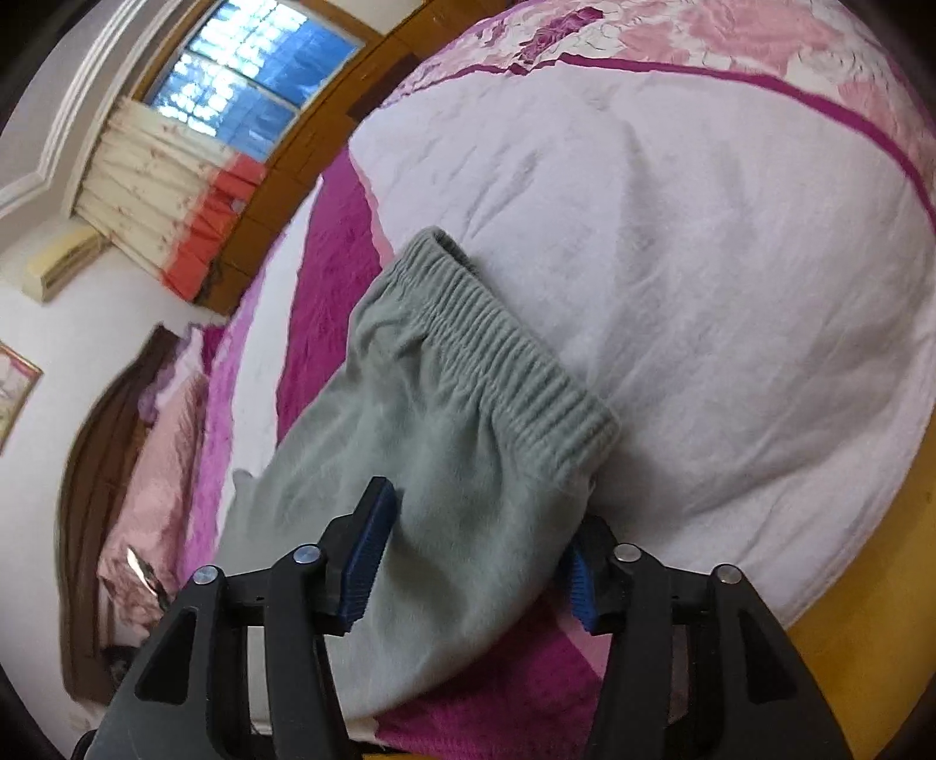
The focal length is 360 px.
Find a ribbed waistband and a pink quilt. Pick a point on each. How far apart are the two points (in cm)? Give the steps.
Ribbed waistband: at (560, 428), depth ≈ 8.4 cm
Pink quilt: at (293, 320), depth ≈ 38.7 cm
Gap in the image plane ≈ 24.7 cm
Depth gap = 38.7 - 8.4 = 30.3 cm
Total distance = √(gap in the image plane² + depth gap²) = √(24.7² + 30.3²) = 39.1 cm
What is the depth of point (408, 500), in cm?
11.4
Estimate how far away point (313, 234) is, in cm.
56.1
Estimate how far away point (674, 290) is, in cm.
8.9
